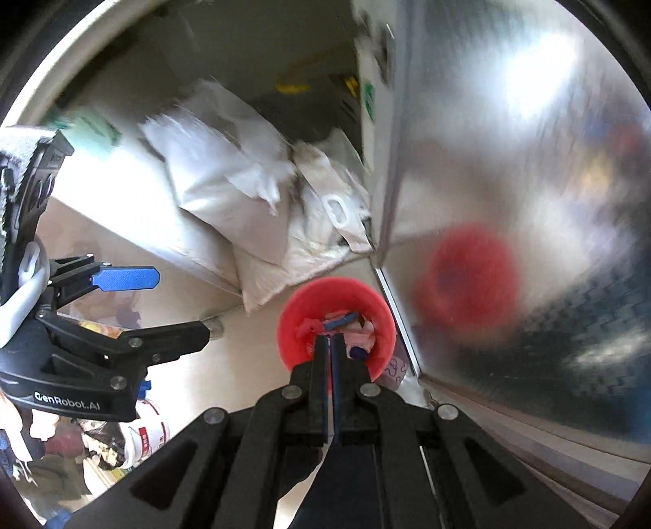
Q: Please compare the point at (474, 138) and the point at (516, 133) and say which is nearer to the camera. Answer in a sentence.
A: Looking at the point at (474, 138) and the point at (516, 133), what sits nearer the lens is the point at (516, 133).
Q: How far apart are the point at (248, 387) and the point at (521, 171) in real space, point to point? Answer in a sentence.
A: Between the point at (248, 387) and the point at (521, 171), the distance is 72.0 cm.
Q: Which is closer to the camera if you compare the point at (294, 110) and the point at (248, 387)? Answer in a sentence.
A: Depth-wise, of the point at (294, 110) and the point at (248, 387), the nearer is the point at (294, 110).
